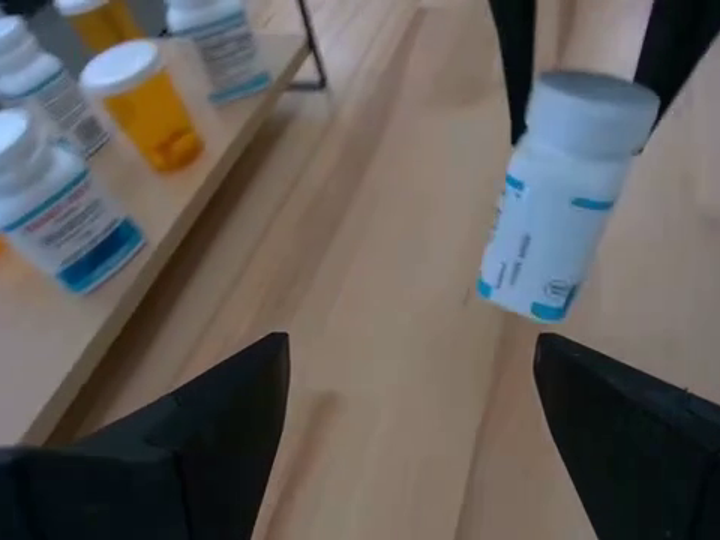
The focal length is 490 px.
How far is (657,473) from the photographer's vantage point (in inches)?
2.62

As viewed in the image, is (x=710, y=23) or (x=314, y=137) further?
(x=314, y=137)

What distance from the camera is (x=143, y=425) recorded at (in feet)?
0.213

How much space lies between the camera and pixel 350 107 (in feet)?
1.310

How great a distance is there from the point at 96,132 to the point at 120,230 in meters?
0.130

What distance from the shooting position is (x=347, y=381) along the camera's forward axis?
25.0cm

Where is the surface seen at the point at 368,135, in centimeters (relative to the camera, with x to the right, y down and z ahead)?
(0.6, -10.2, 37.0)

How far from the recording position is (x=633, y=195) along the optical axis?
0.282 m

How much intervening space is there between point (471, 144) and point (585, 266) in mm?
183

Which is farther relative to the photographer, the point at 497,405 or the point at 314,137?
the point at 314,137

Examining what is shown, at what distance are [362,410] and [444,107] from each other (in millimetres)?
244

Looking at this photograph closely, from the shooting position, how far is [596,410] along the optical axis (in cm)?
8.1

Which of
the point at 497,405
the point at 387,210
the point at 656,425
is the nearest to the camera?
the point at 656,425

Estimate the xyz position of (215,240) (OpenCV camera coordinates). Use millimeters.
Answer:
(-98, -20, 335)

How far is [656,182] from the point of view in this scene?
0.285 meters

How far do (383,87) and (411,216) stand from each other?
0.153m

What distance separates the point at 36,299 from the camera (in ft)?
0.890

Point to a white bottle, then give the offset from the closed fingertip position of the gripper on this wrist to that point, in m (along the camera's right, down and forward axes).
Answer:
(558, 195), offset (0.052, -0.045, 0.051)
